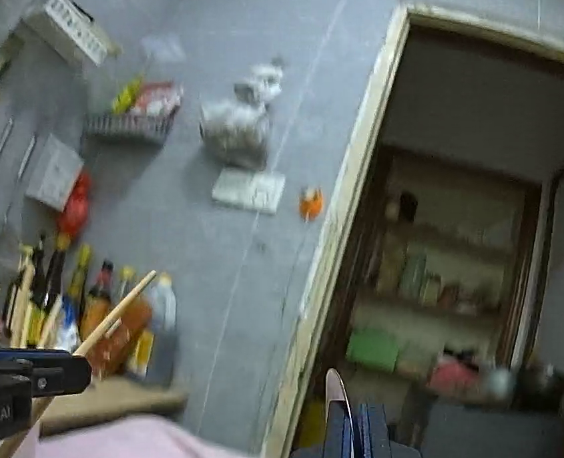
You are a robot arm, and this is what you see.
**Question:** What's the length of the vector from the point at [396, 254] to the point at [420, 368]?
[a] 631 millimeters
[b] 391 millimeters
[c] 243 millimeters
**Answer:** [a]

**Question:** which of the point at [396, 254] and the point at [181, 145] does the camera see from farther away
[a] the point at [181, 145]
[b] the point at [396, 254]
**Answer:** [b]

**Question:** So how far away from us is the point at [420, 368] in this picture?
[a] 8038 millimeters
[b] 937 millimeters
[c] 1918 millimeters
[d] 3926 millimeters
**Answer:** [c]

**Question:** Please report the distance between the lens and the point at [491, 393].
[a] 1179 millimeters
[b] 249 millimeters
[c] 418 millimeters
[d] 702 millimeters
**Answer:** [a]

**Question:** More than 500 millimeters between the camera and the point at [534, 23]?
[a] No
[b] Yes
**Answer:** [b]

